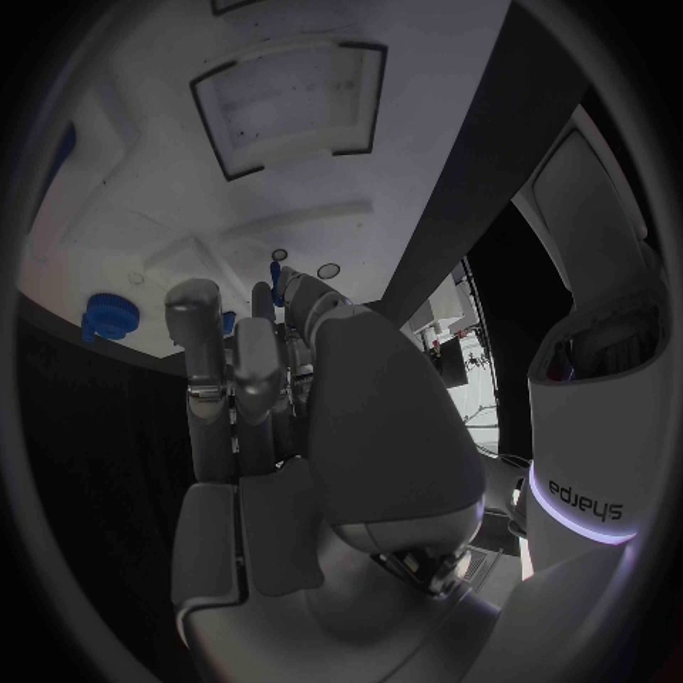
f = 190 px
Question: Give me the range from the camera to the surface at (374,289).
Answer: 24.9 centimetres

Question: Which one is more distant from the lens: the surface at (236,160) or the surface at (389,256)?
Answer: The surface at (389,256)

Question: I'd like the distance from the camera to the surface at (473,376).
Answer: 320.4 centimetres

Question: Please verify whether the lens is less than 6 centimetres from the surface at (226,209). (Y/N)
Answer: N

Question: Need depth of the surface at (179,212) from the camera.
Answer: 8.4 centimetres

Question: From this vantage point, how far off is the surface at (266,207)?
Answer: 10.7 centimetres

